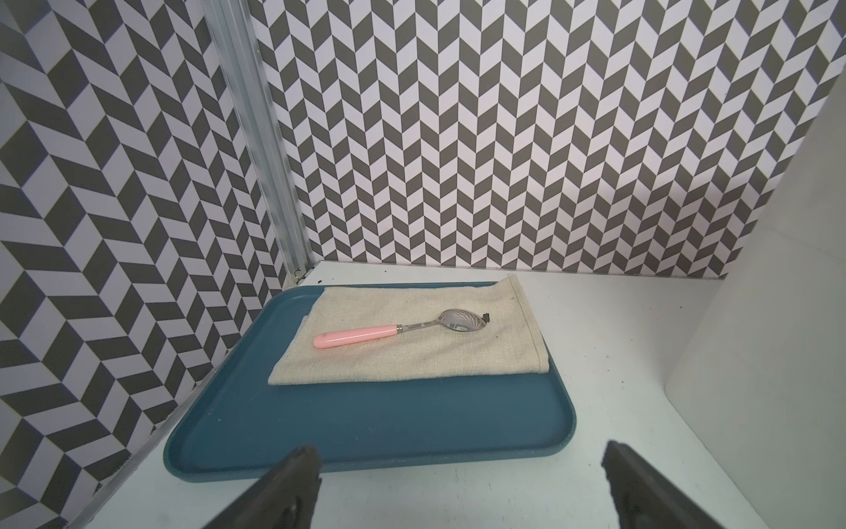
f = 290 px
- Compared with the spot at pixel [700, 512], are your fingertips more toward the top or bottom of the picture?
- top
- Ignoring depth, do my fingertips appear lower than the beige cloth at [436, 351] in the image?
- yes
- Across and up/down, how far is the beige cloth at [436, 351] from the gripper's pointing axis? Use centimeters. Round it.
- left by 1 centimeter, down by 10 centimeters
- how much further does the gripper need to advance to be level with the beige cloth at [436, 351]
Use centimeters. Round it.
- 17 centimeters
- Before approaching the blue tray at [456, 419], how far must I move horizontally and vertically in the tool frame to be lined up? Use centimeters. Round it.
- right by 1 centimeter; down by 12 centimeters
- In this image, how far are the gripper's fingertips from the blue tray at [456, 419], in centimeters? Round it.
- 17 centimeters
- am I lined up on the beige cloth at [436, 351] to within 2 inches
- no
